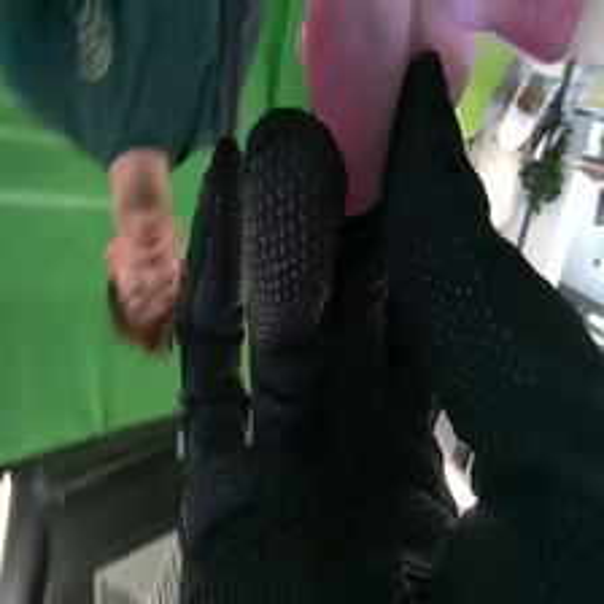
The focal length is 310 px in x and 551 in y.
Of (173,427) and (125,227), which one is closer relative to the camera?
(125,227)

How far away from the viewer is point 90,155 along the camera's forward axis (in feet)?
2.221

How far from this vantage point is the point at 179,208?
1209 mm

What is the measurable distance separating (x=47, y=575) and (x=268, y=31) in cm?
243.0

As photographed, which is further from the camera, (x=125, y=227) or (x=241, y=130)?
(x=241, y=130)

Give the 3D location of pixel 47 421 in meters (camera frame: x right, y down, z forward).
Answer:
(-0.969, 0.258, 1.134)

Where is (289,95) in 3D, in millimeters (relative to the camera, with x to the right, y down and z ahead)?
(-69, -525, 1389)

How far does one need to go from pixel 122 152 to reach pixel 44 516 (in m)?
2.332

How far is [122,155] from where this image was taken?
68.7 centimetres

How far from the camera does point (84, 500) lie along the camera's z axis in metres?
2.330

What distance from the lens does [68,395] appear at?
45.80 inches

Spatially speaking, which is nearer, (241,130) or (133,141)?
(133,141)

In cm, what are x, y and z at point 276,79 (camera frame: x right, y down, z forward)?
(-12.5, -54.5, 133.4)

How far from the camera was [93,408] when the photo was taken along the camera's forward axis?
4.044 ft

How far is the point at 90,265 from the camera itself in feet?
3.674

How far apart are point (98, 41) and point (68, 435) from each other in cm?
99.5

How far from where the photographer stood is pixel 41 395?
110.6 cm

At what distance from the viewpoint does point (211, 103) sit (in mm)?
770

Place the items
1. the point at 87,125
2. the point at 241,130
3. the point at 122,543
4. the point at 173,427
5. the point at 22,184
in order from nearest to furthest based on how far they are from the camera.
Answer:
the point at 87,125
the point at 22,184
the point at 241,130
the point at 122,543
the point at 173,427

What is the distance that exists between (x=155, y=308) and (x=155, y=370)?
700 mm

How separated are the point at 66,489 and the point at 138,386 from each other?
63.80 inches

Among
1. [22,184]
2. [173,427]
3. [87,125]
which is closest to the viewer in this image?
[87,125]

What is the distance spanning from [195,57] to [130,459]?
248.7 centimetres
